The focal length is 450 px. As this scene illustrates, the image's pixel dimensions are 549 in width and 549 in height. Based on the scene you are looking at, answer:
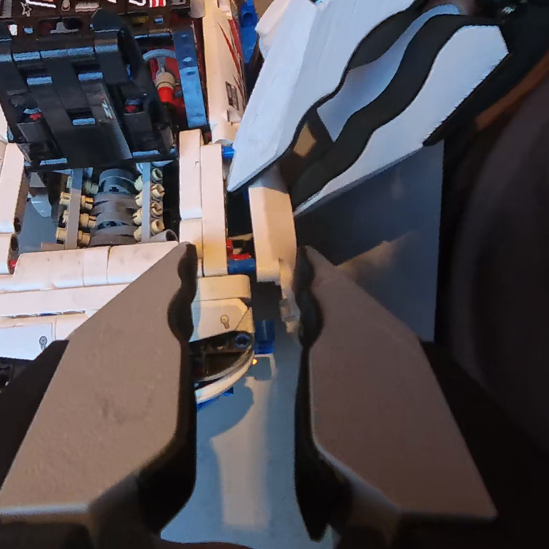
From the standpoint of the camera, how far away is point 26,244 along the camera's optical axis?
220 mm

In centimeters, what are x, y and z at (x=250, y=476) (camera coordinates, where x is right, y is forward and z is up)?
(-1.1, 19.3, -8.9)

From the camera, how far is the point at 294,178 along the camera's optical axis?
0.176m

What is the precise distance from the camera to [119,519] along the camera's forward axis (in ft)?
0.203

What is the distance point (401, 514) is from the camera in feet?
0.205

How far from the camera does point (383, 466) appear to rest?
0.069 meters

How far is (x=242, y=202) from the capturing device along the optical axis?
6.97 inches

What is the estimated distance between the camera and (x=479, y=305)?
0.227m

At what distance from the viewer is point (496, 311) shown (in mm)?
219

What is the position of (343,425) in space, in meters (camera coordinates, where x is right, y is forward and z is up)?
(0.011, 0.075, -0.025)

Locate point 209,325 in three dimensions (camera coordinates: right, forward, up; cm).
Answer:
(-2.1, 14.4, -1.7)

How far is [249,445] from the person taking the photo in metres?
0.197
